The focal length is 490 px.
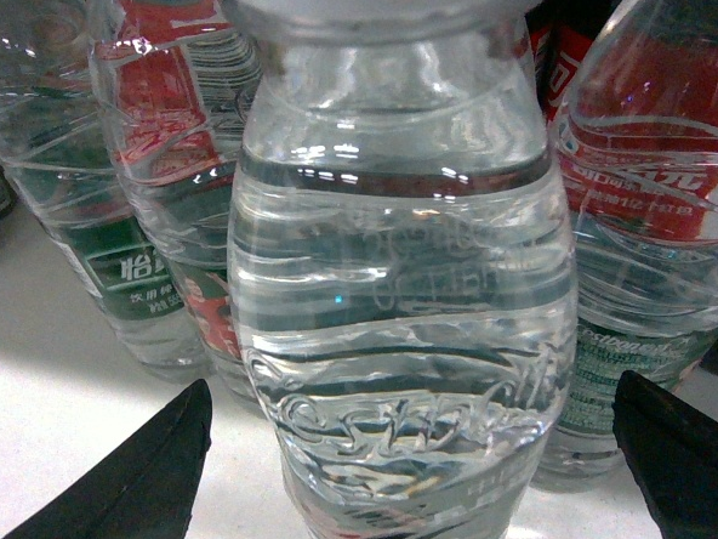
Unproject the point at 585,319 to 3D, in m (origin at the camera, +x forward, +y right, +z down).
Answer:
(0.131, 0.062, 0.014)

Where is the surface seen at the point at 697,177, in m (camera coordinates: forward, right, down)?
(0.104, 0.074, -0.020)

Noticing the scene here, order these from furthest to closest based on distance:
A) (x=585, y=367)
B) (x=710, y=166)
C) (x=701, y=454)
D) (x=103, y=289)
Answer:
(x=103, y=289)
(x=585, y=367)
(x=710, y=166)
(x=701, y=454)

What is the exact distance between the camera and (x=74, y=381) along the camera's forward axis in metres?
0.266

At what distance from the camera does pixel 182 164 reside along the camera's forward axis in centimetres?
13.7

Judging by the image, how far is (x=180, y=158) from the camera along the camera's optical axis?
136mm

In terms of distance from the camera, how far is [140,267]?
19.5cm

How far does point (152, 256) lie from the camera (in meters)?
0.195

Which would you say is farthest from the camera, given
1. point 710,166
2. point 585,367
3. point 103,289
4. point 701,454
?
point 103,289

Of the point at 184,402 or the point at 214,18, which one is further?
the point at 214,18

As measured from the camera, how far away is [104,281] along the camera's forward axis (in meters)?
0.197

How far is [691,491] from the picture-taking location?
0.077 m

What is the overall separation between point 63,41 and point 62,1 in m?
0.011

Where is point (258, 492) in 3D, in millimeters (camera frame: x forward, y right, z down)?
(215, -45, 101)

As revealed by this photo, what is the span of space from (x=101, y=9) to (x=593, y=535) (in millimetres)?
247

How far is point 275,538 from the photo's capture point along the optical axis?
20.0cm

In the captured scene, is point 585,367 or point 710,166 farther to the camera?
point 585,367

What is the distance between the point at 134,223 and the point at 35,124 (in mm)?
44

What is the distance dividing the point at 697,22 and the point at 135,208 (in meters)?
0.154

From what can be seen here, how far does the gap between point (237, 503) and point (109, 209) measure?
0.136m

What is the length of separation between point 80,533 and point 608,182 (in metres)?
0.121

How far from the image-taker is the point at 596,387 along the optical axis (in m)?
0.142

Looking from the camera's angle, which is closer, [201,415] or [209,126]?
[201,415]
